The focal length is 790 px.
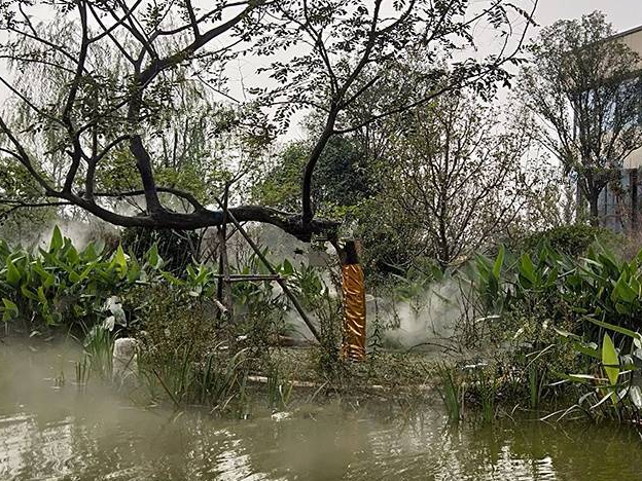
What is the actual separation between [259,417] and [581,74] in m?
15.5

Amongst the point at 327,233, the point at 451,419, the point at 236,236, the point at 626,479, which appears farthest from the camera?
the point at 236,236

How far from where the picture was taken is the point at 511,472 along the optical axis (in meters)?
3.67

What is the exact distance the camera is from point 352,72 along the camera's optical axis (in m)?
5.96

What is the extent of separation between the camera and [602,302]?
216 inches

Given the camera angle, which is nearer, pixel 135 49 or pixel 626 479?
pixel 626 479

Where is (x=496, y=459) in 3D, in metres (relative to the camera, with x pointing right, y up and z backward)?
(0.87, -1.09, -3.88)

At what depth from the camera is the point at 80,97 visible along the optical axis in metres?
5.61

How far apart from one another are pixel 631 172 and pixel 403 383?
52.3 ft

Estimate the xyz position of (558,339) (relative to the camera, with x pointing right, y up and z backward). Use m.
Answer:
(1.51, -0.63, -4.98)

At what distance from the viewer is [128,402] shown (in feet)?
17.2

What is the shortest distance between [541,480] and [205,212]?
3.82 m

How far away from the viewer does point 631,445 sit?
401 cm

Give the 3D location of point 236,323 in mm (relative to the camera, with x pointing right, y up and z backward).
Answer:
(-647, -632, -6051)

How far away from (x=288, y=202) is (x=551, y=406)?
8454mm

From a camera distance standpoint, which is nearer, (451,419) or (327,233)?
(451,419)

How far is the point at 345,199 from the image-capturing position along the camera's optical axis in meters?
17.3

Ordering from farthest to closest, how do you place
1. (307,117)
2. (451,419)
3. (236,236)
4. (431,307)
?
(307,117) > (236,236) > (431,307) > (451,419)

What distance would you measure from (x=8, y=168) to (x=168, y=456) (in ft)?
13.1

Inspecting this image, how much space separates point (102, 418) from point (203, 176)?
23.1 feet

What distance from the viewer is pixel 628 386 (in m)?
4.31

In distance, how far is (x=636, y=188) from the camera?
18.4 m

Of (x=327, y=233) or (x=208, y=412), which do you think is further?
(x=327, y=233)
